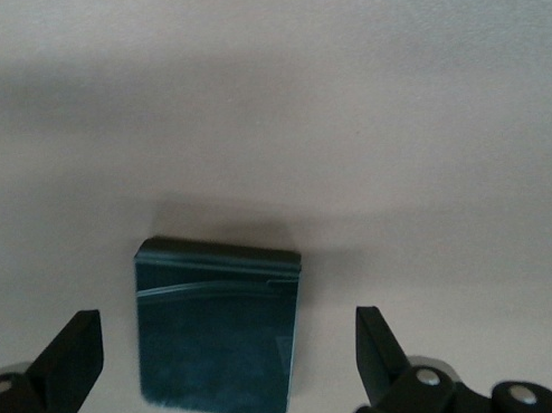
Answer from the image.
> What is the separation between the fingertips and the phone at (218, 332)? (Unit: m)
Around 0.031 m, I'd say.
